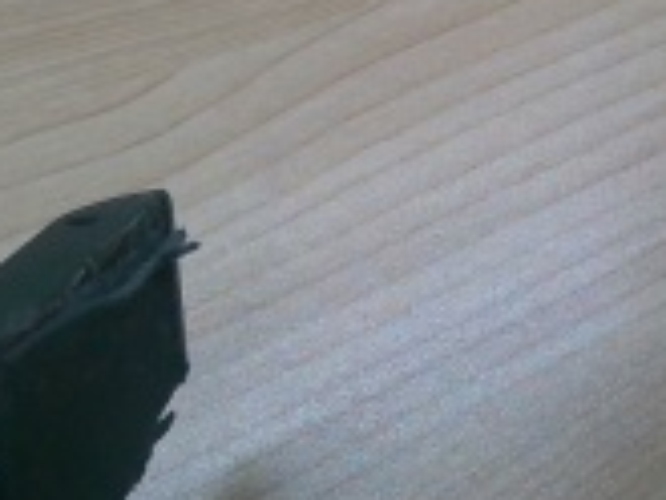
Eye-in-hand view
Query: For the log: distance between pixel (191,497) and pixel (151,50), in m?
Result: Looks like 0.083 m.
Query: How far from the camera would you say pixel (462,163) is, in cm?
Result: It's 14.4 cm away.
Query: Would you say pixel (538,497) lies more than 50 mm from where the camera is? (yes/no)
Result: yes
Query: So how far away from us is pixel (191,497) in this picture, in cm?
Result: 11.7 cm.
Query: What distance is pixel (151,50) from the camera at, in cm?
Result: It's 16.2 cm away.
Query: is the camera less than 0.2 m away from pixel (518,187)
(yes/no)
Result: yes
